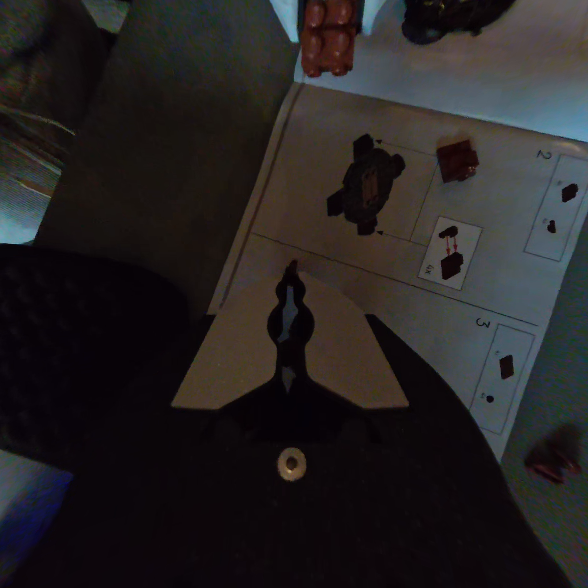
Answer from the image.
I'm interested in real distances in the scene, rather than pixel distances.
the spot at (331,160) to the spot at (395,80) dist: 0.058 m
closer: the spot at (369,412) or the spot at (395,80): the spot at (369,412)
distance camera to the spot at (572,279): 0.127 m
